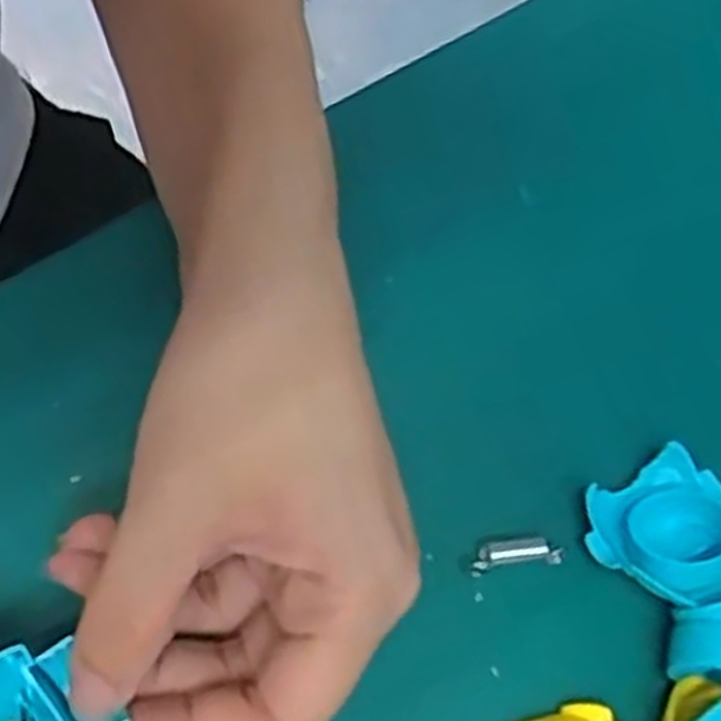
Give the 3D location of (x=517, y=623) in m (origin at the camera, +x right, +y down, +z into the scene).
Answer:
(0.039, 0.068, 0.261)

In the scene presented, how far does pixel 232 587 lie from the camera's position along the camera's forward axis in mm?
231

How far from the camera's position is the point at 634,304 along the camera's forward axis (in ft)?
1.20

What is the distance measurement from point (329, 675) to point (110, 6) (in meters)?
0.22

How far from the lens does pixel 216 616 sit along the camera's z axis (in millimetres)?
230

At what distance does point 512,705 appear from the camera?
25.1 cm

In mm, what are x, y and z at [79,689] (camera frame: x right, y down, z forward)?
(-60, 71, 203)

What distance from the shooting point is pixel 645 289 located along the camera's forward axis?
369 millimetres

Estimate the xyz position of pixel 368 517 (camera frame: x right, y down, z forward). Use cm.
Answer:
(0.1, 3.2, 20.4)

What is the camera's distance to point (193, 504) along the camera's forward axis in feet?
0.64

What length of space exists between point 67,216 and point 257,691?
25.6cm

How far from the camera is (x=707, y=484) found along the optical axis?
0.28 meters

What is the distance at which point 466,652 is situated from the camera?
0.26 meters

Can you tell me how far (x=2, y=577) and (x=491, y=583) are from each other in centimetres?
12.5

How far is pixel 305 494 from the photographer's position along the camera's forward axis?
20.2 cm
